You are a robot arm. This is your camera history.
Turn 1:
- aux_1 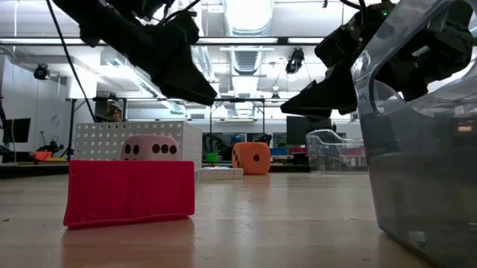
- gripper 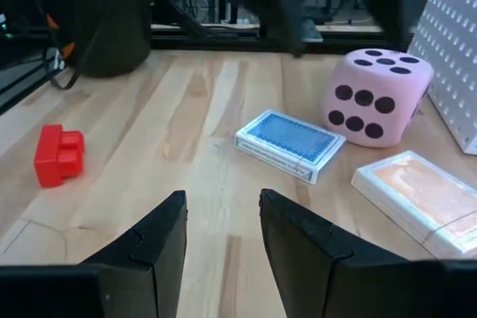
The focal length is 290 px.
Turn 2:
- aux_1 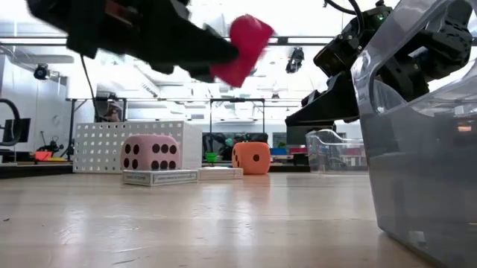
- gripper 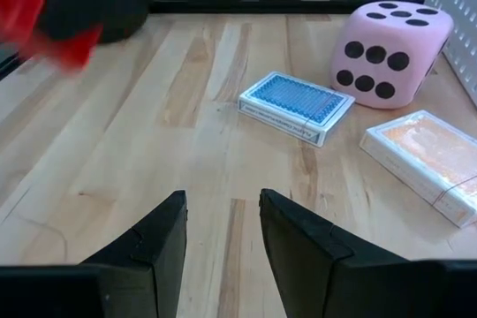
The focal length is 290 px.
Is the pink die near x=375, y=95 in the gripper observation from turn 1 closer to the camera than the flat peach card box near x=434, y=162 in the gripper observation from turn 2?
no

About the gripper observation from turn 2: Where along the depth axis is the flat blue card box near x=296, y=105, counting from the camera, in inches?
10.5 inches

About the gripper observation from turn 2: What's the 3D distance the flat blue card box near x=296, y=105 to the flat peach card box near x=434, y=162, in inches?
4.5 inches

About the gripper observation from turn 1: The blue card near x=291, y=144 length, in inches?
3.6 inches

